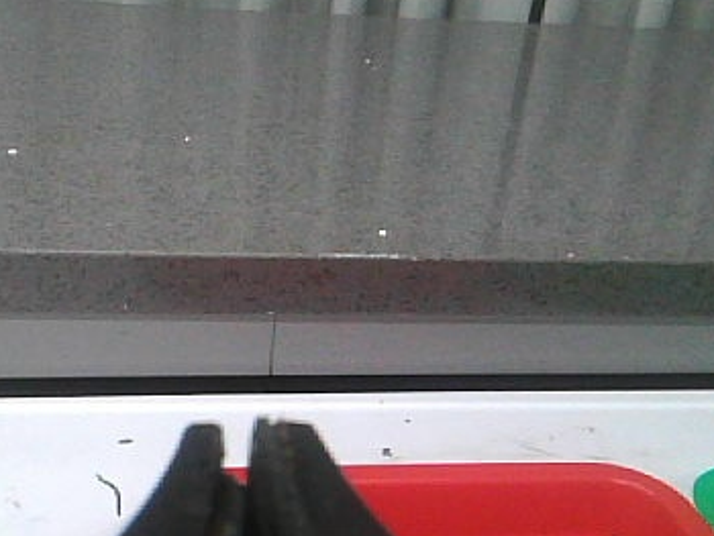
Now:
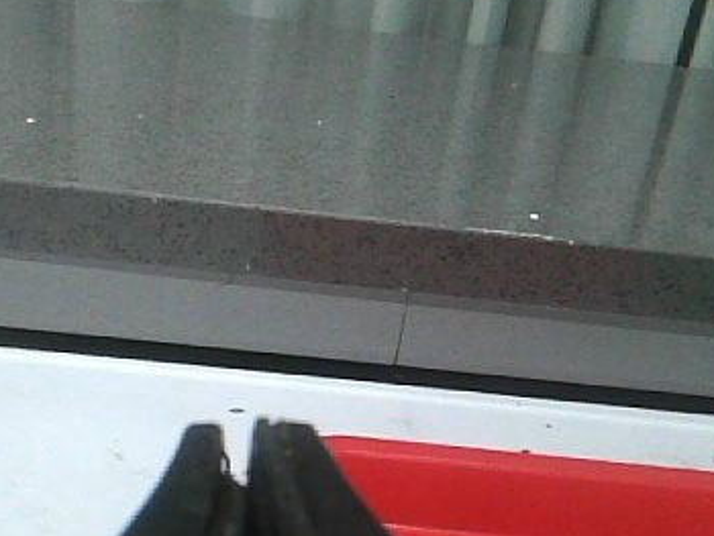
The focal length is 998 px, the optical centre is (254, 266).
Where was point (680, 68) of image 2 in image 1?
[533, 26]
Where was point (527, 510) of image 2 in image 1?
[383, 516]
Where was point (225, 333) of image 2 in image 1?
[110, 364]
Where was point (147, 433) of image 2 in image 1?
[43, 475]
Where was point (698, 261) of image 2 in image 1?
[527, 264]
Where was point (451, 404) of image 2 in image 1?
[322, 408]
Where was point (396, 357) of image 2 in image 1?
[271, 367]
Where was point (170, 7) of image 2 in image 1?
out of view
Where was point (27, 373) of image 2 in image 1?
out of view
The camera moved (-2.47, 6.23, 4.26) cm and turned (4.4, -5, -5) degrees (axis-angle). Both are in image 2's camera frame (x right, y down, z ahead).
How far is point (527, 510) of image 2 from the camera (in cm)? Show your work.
In image 1: (383, 516)
Lens distortion: small
Without the rotation = (383, 516) rotated by (-4.4, 5, 5) degrees = (450, 618)
Shift in y = 618 - 510 = 108 px
Pixels from centre = 618 - 266 = 352 px
Depth = (focal length * move down - pixels from centre * move ahead) / shift = (998 * 6.23 - 352 * 4.26) / 108 = (6217.54 - 1499.52) / 108 = 4718.02 / 108 = 43.7 cm
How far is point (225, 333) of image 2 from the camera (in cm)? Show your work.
In image 1: (110, 364)
Lens distortion: small
Without the rotation = (110, 364) rotated by (-4.4, 5, 5) degrees = (186, 432)
Shift in y = 432 - 333 = 99 px
Pixels from centre = 432 - 266 = 166 px
Depth = (focal length * move down - pixels from centre * move ahead) / shift = (998 * 6.23 - 166 * 4.26) / 99 = (6217.54 - 707.16) / 99 = 5510.38 / 99 = 55.7 cm
